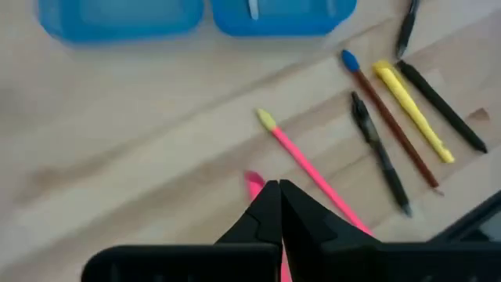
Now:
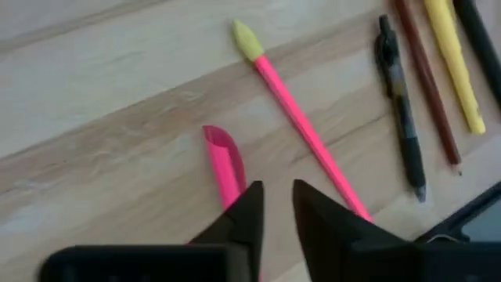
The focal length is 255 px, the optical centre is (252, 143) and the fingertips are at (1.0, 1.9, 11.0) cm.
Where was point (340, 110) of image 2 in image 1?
[333, 154]
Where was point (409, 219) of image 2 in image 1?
[404, 232]
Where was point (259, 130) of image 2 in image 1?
[279, 171]
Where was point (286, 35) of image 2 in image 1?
[290, 112]
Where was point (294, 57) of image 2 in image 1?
[298, 124]
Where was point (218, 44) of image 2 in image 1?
[249, 123]
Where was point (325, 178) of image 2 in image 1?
[329, 201]
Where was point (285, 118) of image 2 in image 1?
[295, 162]
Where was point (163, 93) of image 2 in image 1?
[218, 153]
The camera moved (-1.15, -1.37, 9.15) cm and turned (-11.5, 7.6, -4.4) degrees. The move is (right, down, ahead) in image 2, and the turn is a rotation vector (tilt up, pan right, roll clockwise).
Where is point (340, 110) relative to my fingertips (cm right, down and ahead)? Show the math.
Match in image 1: (333, 154)
Lens distortion: small
Corrected for the turn = (333, 154) rotated by (11.5, -7.6, 4.4) degrees = (298, 108)
Parallax in x = 298 − 340 = -42 px
Pixels from centre = 298 − 252 = 46 px
Depth = (focal length × move right − pixels from centre × move ahead) / parallax = (255 × (-1.15) − 46 × 9.15) / (-42) = (-293.25 − 420.9) / (-42) = -714.15 / (-42) = 17.0 cm
Right of the camera = (x − centre x) × depth / focal length = (340 − 252) × 17.0 / 255 = 5.9 cm
Down from the camera = (y − centre y) × depth / focal length = (110 − 143) × 17.0 / 255 = -2.2 cm
From the fingertips = (right, down, depth) − fingertips = (5.9, -2.2, 17.0) − (1.0, 1.9, 11.0) = (4.9, -4.1, 6.0) cm
Between the fingers? no
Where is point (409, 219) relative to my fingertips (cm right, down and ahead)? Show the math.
Match in image 1: (404, 232)
Lens distortion: small
Corrected for the turn = (404, 232) rotated by (11.5, -7.6, 4.4) degrees = (351, 183)
Parallax in x = 351 − 409 = -58 px
Pixels from centre = 351 − 252 = 99 px
Depth = (focal length × move right − pixels from centre × move ahead) / parallax = (255 × (-1.15) − 99 × 9.15) / (-58) = (-293.25 − 905.85) / (-58) = -1199.1 / (-58) = 20.7 cm
Right of the camera ≈ 12.9 cm
Down from the camera ≈ 6.2 cm
From the fingertips = (right, down, depth) − fingertips = (12.9, 6.2, 20.7) − (1.0, 1.9, 11.0) = (11.9, 4.3, 9.7) cm
Between the fingers? no
